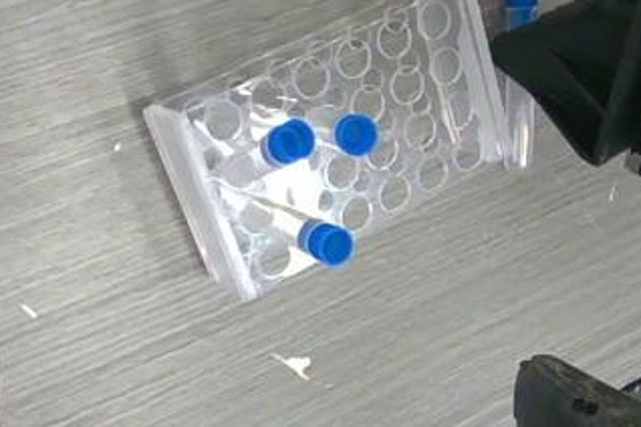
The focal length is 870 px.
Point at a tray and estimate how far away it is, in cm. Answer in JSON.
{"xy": [220, 170], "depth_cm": 31.4}
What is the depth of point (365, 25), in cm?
32.8
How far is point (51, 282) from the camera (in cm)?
32.8
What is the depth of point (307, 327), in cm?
38.4
